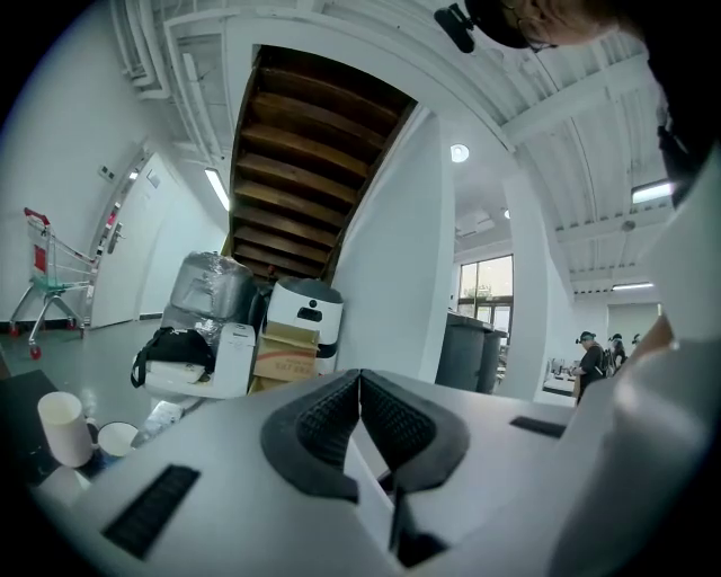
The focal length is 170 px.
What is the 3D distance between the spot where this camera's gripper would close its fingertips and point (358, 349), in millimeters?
993

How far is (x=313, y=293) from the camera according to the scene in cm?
111.8

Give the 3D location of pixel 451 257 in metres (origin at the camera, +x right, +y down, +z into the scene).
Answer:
(0.387, -0.125, 0.656)

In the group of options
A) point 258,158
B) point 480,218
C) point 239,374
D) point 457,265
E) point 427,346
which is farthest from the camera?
point 457,265

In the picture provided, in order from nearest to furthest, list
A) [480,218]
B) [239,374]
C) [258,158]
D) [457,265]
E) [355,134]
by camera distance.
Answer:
[239,374]
[355,134]
[258,158]
[480,218]
[457,265]

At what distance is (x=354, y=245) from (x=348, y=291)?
0.57 metres

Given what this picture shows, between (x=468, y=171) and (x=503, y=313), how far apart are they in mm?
5030

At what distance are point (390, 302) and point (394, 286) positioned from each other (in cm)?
8.5

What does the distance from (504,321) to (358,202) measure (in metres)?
6.69

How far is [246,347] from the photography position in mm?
691

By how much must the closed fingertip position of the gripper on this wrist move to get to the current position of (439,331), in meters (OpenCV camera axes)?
(0.299, 0.117, 0.489)

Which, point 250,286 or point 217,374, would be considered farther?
point 250,286

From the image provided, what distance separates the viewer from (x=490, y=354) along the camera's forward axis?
3.543 feet

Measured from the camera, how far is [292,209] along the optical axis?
4.990 ft

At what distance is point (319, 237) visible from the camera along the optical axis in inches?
72.20

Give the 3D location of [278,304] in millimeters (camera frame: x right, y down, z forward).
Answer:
(-527, 117, 1052)

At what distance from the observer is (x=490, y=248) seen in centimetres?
585.4

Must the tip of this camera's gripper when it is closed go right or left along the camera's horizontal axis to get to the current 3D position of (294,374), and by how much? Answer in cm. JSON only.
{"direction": "left", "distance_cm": 35.0}

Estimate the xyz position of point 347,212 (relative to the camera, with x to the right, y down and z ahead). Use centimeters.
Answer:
(-12.0, -77.9, 167.8)

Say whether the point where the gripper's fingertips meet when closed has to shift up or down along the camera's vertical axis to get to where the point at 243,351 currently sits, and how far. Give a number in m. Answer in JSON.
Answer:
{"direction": "down", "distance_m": 0.249}

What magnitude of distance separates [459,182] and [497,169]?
119.9cm

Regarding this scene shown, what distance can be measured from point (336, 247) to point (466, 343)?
1596 mm

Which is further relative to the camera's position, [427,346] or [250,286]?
[250,286]

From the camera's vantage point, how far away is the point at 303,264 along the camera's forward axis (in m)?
2.17

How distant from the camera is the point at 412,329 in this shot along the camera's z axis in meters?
0.65

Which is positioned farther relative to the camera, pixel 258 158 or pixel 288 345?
pixel 258 158

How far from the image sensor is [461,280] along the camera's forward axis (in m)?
7.09
